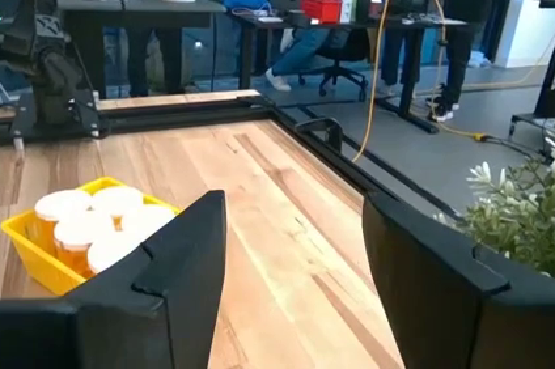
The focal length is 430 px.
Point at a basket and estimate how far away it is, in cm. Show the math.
Position in the image: (321, 8)
Opposite edges: (301, 9), (339, 10)
Size in the image = sqrt((339 - 301)^2 + (10 - 9)^2) = 38 px
Physical size ≈ 24.6 cm
Distance = focal length * physical size / size in the image = 430 * 24.6 / 38 = 278.4 cm
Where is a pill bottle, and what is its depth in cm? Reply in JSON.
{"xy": [64, 203], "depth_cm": 37.4}
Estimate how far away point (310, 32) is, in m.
3.133
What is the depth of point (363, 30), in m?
3.157
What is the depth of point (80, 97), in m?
0.699
